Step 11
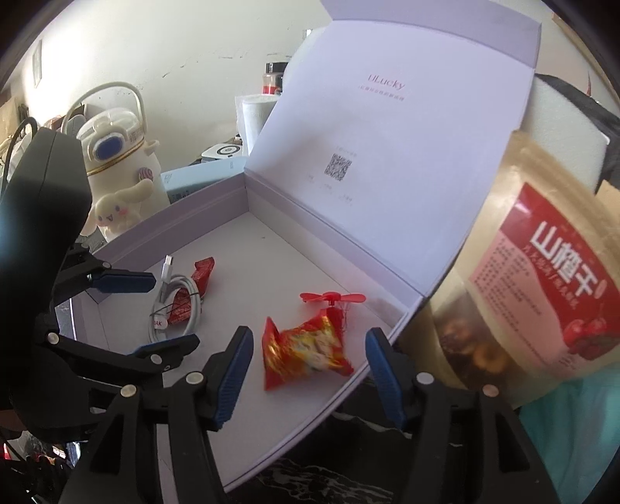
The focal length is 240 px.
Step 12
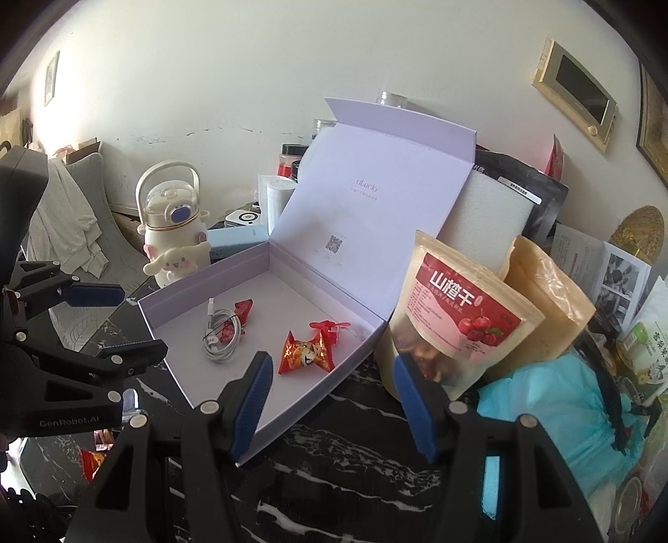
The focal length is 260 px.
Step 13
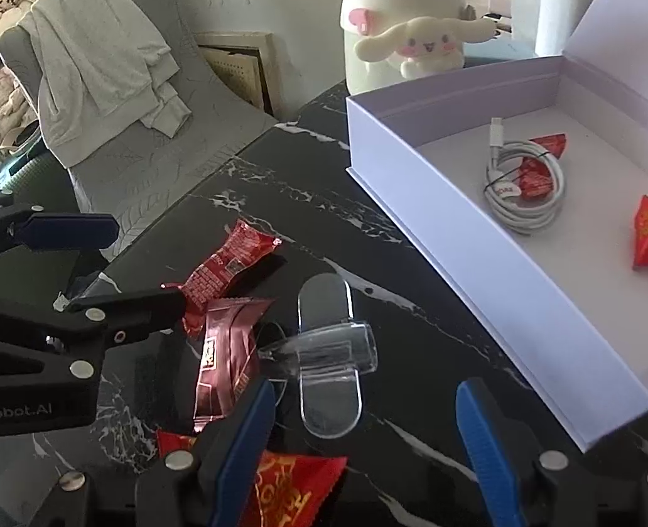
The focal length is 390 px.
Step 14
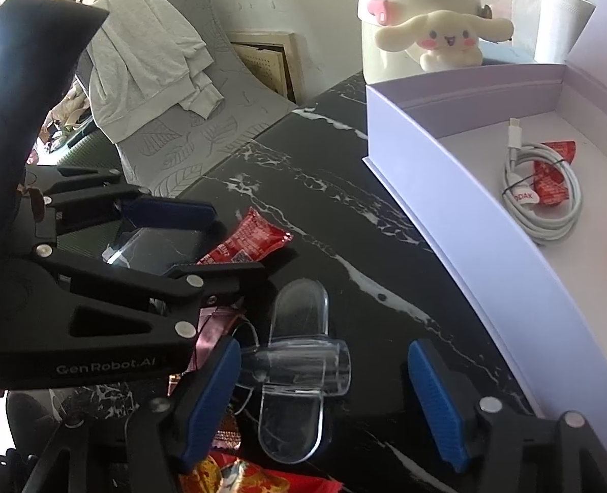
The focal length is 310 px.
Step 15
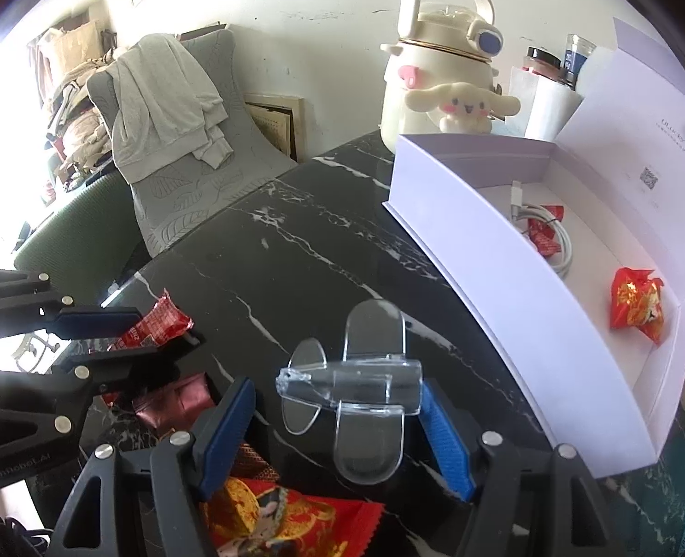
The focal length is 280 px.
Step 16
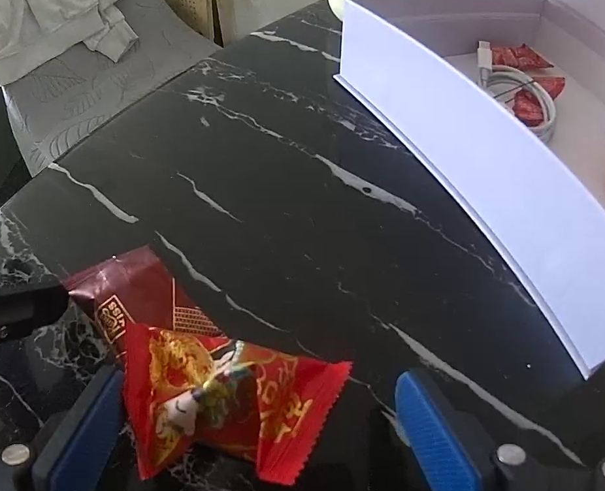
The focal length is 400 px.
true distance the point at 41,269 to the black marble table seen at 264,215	10.7 centimeters.
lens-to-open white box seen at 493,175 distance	15.3 centimeters.
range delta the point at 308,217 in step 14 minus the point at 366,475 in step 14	8.0 centimeters.
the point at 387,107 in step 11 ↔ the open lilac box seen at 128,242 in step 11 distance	25.0 centimeters.
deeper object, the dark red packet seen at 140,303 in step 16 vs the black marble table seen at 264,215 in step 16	The black marble table.
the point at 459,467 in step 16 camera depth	7.2 centimeters.
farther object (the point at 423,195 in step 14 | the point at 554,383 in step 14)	The point at 423,195 in step 14.
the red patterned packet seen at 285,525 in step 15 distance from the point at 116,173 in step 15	86.2 centimeters.
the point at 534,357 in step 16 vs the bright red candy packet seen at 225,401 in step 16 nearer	The bright red candy packet seen at 225,401 in step 16.
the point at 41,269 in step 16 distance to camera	15.6 centimeters.
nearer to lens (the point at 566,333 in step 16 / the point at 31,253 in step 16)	The point at 566,333 in step 16.
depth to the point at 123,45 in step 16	66.5 centimeters.
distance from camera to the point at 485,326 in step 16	14.6 centimeters.
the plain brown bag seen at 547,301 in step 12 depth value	19.3 centimeters.
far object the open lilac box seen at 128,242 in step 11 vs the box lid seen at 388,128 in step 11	The open lilac box.
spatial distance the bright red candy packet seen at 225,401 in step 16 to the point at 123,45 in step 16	78.8 centimeters.
